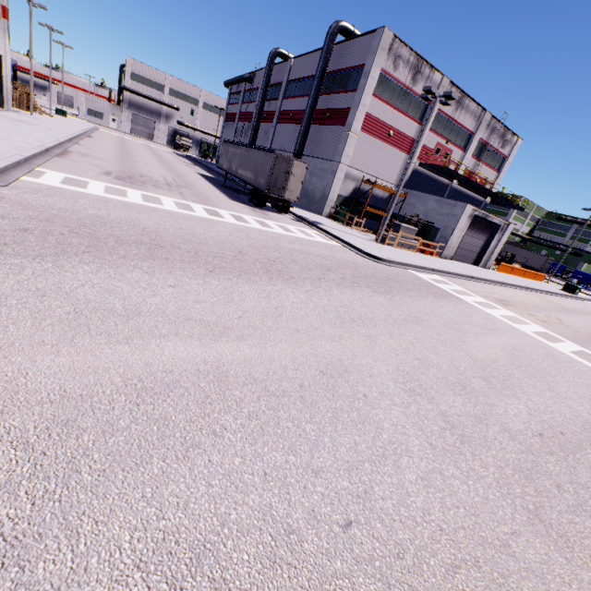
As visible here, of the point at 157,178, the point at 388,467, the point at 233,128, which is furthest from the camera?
the point at 233,128

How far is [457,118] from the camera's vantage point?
3038cm

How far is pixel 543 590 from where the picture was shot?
2.88 metres

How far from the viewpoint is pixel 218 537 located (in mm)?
2453

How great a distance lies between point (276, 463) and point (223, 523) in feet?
2.67

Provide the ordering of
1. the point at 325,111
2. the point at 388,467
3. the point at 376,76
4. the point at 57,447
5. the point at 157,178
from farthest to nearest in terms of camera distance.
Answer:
the point at 325,111 → the point at 376,76 → the point at 157,178 → the point at 388,467 → the point at 57,447

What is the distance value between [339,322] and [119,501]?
5.52 metres

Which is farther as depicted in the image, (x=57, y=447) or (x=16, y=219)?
(x=16, y=219)

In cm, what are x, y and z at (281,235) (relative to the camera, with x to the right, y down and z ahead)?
(-72, -300, 1488)

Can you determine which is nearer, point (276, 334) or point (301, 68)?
point (276, 334)

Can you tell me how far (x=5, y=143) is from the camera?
13.3 metres

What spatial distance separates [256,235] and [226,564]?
12079mm

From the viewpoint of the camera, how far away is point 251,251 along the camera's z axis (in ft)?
34.8

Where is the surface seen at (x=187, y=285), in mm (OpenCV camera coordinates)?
(-2381, -215, 6539)

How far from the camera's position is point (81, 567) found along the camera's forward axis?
2051 millimetres

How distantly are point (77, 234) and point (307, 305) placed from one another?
19.5 ft

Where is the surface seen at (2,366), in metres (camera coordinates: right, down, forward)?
(-3.27, 0.79, 3.29)

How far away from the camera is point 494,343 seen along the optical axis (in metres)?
9.50

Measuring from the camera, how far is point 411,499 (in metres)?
3.35

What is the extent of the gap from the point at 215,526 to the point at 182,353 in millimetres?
2428

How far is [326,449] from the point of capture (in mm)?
3625

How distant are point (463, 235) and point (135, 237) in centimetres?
2714

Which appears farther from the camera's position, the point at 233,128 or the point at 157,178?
the point at 233,128
